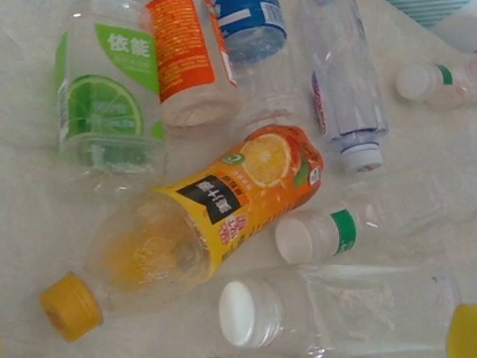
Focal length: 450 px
Question: To get the green-banded bottle seen at <339, 233> farther from the gripper, should someone slide it left or right in the camera image? Answer in JSON.
Answer: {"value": "right"}

Question: If you scatter-plot the objects' pixel coordinates on matplotlib's default y-up axes without inverting them, which of the lime-label bottle seen at <104, 89> or the blue-label bottle seen at <247, 13> is plotted lower? Answer in JSON.
Answer: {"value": "the blue-label bottle"}

Question: Dragging a cursor across the photo from the right edge to the left edge, which would it pass first, the green-banded bottle seen at <339, 233> or the orange-label bottle seen at <179, 32>? Answer in JSON.
Answer: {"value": "the green-banded bottle"}

Question: To guide a person at the camera from the blue-label bottle seen at <247, 13> to the lime-label bottle seen at <104, 89>, do I say go left or right? Answer in JSON.
Answer: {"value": "left"}

Question: Suppose the picture is spun 180°: on which side of the lime-label bottle seen at <104, 89> does the blue-label bottle seen at <247, 13> land, left or right? Answer in JSON.
Answer: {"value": "left"}

